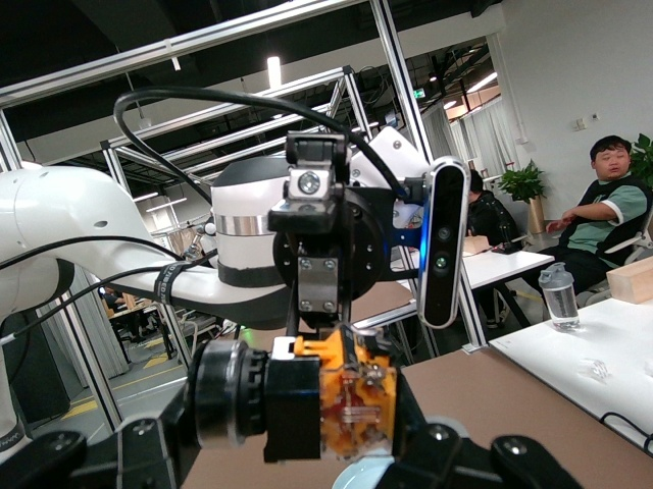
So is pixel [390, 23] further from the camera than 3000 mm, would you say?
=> nope
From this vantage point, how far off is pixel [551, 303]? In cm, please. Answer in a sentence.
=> Looking through the camera, pixel [551, 303] is about 123.1 cm away.
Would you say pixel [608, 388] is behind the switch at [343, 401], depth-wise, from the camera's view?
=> yep
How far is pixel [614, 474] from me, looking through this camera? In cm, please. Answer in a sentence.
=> From the lens, pixel [614, 474] is about 67.5 cm away.
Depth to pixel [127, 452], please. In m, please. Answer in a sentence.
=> From the viewpoint of this photo, pixel [127, 452] is 0.103 m away.
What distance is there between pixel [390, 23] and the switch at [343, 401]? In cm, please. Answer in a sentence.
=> A string stretched from pixel [390, 23] to the switch at [343, 401] would measure 128.3 cm.
